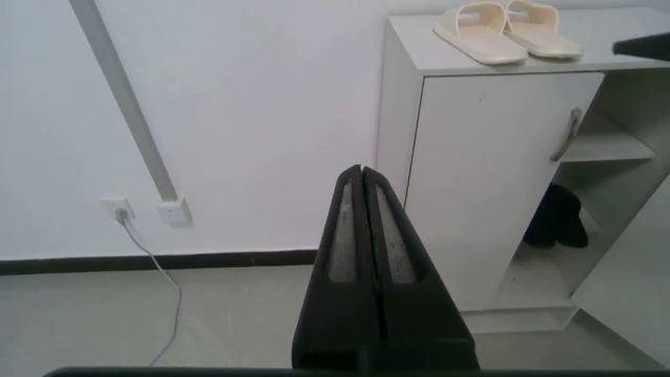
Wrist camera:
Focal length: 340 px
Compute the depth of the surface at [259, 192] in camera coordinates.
Approximately 808 mm.

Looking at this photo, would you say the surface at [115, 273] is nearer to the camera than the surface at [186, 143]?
No.

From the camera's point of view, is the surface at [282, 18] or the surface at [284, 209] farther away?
The surface at [284, 209].

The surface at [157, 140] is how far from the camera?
Approximately 709 mm.

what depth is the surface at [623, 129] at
Approximately 614 mm.

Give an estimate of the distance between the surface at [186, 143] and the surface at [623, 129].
Approximately 842 mm.

